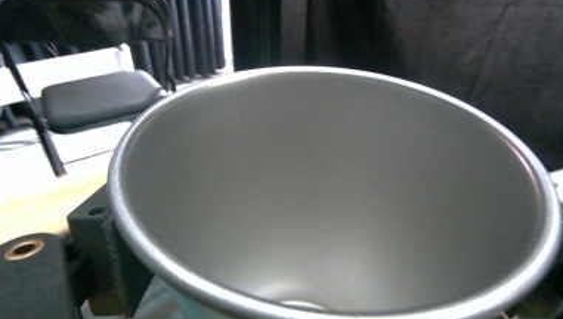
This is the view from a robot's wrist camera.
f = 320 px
- Give me the range from the camera to point (139, 79).
- That's 116.7 centimetres.
- Find the big cup. Give the pixel, then the depth in cm. Don't guess: give "n/a" if it isn't shown.
- (334, 203), 13.4 centimetres
